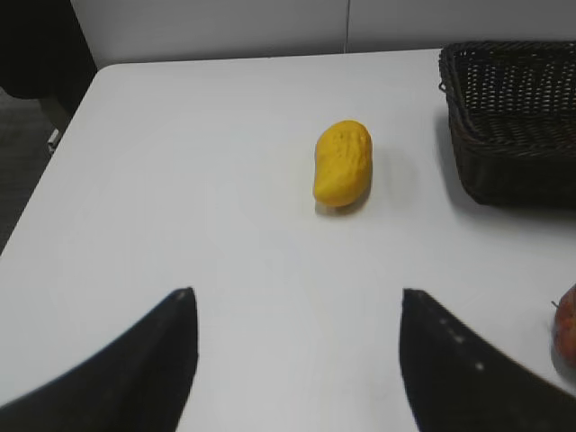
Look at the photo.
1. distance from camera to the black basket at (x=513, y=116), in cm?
53.6 cm, roughly.
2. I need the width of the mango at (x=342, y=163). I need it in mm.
Around 58 mm, I'd say.
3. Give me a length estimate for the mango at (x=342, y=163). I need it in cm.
Roughly 10.0 cm at its longest.
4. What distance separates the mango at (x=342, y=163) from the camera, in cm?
It's roughly 44.2 cm from the lens.
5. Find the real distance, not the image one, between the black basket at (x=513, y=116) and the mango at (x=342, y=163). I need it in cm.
Around 24.5 cm.
